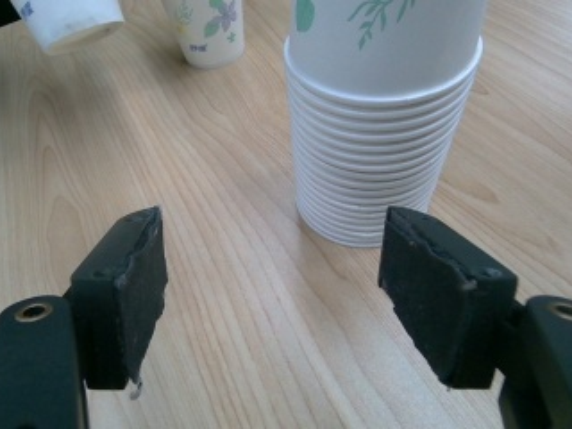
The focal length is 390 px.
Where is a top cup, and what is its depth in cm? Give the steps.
Position in the image: (381, 49)
Endpoints: (290, 48), (476, 48)
Size in the image = 476 - 290 = 186 px
Real size ≈ 6.2 cm
Depth = focal length * real size / size in the image = 390 * 6.2 / 186 = 13.0 cm
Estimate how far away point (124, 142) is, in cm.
28.8
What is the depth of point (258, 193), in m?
0.24
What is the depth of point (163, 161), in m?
0.27
